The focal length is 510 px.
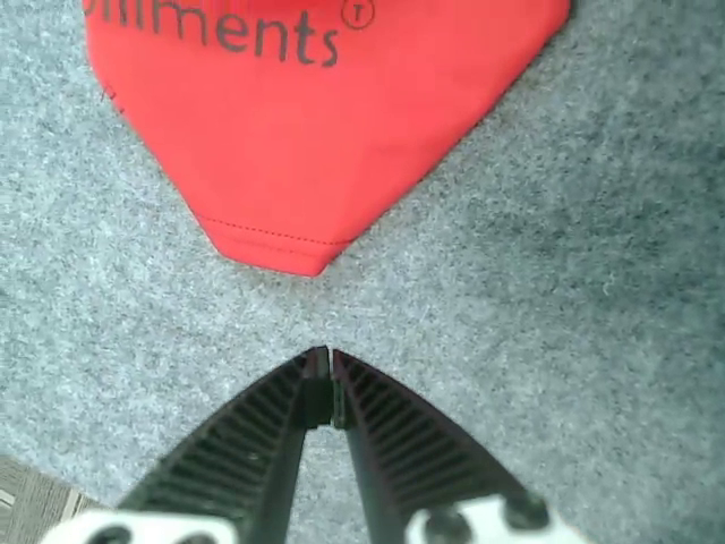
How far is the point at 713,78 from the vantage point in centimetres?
17.3

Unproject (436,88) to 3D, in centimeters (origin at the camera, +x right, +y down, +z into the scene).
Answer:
(2.6, -6.3, 17.5)

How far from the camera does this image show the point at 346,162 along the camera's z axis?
184 millimetres

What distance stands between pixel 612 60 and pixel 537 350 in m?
0.107

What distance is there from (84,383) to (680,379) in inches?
9.90

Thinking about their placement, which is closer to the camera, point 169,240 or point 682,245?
point 682,245

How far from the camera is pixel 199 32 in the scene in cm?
18.1

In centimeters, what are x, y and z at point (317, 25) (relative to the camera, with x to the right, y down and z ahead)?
(-1.5, -8.5, 17.6)

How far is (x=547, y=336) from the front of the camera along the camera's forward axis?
19.6cm

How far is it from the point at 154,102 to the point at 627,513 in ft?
0.774

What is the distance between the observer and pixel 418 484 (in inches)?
3.23

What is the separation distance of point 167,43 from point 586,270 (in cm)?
17.3

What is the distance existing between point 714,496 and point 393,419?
16.4 centimetres

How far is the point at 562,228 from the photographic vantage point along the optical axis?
18.9 centimetres

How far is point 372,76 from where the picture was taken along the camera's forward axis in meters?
0.178

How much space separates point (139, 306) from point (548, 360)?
174mm

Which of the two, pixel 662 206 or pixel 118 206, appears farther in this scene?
pixel 118 206

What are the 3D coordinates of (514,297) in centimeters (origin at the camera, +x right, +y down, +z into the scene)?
(5.9, 0.9, 19.6)

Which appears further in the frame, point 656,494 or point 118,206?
point 118,206

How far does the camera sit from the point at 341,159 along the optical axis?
184 mm

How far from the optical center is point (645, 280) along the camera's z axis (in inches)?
7.34
